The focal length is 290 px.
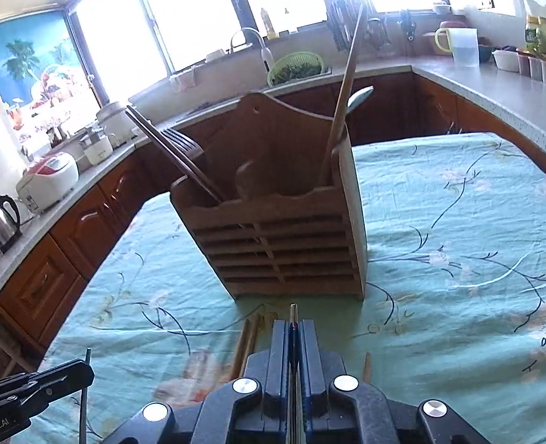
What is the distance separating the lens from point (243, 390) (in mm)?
73

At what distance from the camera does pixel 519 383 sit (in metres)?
0.126

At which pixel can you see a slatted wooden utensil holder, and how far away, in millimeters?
[284, 231], 226 millimeters

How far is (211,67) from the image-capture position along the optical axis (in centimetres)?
165.3

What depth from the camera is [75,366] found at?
0.149 metres

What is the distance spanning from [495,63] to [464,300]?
44.09 inches

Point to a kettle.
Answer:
(3, 217)

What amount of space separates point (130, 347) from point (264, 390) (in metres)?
0.287

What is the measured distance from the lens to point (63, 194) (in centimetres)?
107.8

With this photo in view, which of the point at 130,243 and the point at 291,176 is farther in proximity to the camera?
the point at 130,243

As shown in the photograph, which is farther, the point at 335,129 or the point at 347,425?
the point at 335,129

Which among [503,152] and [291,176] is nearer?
[291,176]

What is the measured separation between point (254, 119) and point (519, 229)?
0.991 feet

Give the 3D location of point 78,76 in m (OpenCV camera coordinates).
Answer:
(-1.571, -1.210, 1.735)

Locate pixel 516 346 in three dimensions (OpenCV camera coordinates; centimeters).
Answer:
(18.8, 9.1, 14.8)

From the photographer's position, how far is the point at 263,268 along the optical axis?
0.862 feet

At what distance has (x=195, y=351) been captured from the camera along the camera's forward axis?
261 mm

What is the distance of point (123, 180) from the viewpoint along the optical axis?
1346 millimetres

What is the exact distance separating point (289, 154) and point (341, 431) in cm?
21.6
